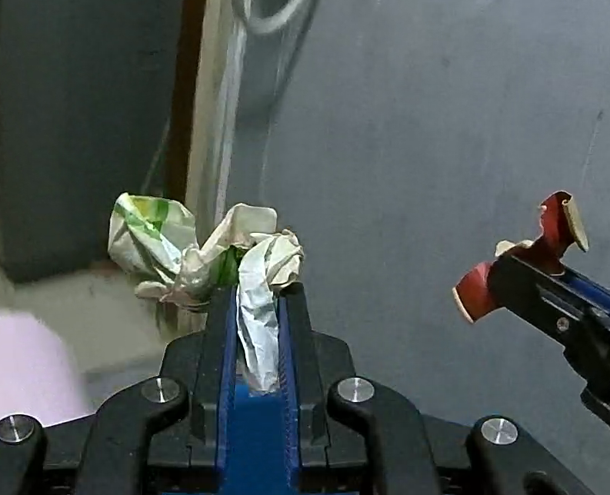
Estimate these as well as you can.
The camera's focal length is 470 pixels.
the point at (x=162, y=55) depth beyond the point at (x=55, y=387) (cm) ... 80
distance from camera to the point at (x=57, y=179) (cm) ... 103
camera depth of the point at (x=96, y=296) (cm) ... 116
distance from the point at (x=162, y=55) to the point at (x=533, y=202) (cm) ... 95
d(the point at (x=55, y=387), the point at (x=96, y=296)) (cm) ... 93
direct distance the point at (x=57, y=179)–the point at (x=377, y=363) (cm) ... 84
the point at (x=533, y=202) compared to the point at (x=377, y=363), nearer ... point at (x=533, y=202)
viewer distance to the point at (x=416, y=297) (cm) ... 76
